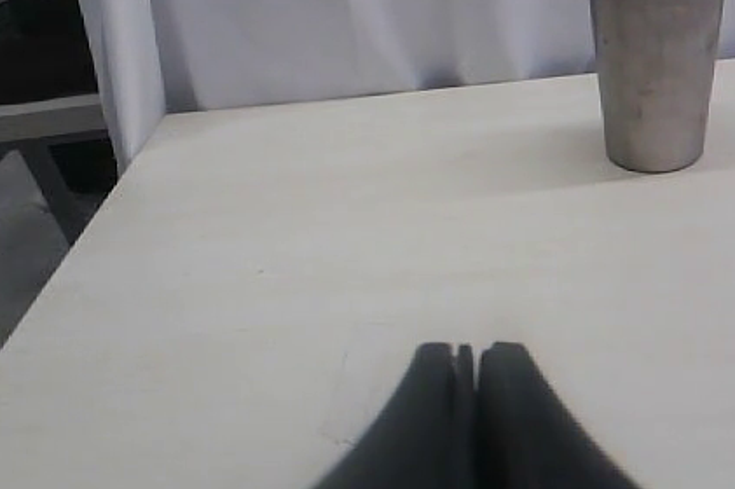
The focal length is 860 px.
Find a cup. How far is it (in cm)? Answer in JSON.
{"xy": [655, 39], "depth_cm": 48.3}
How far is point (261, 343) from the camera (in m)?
0.440
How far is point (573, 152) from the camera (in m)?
0.575
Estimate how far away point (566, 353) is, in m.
0.407
